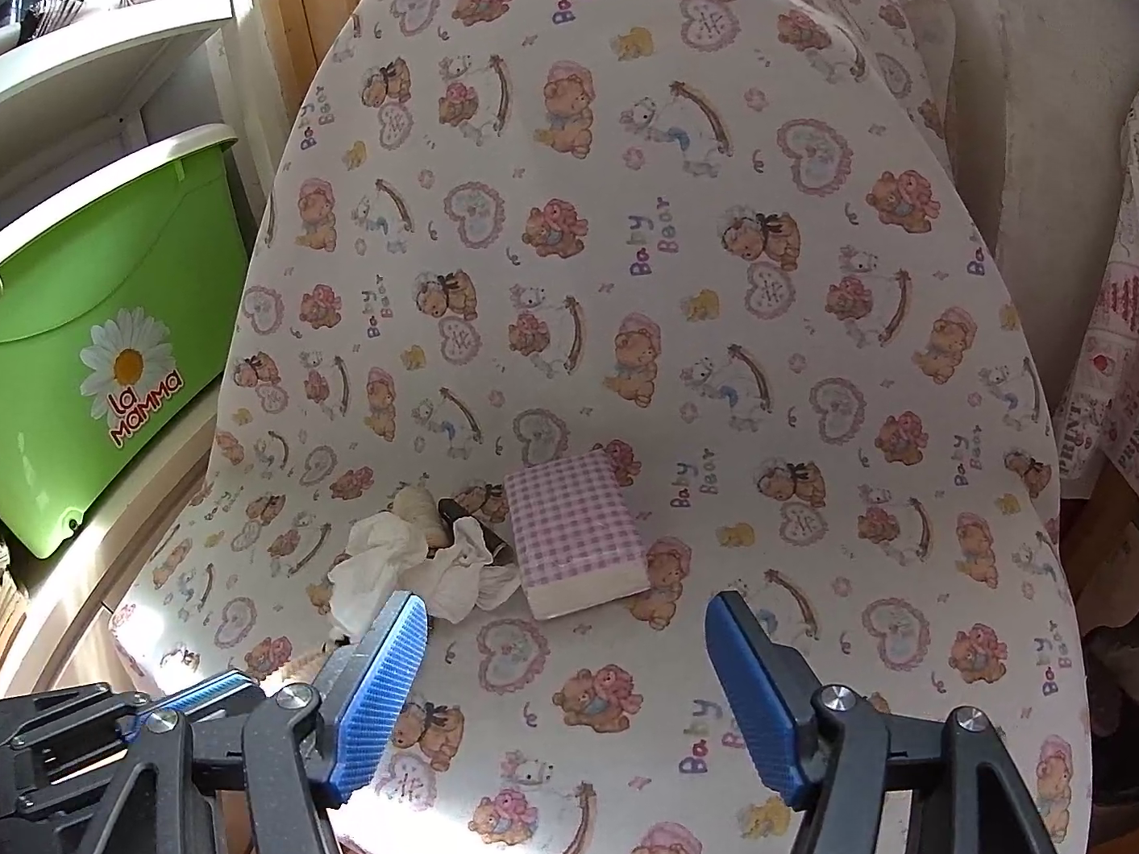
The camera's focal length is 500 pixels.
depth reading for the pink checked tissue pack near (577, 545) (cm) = 20
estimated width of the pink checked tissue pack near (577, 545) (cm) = 5
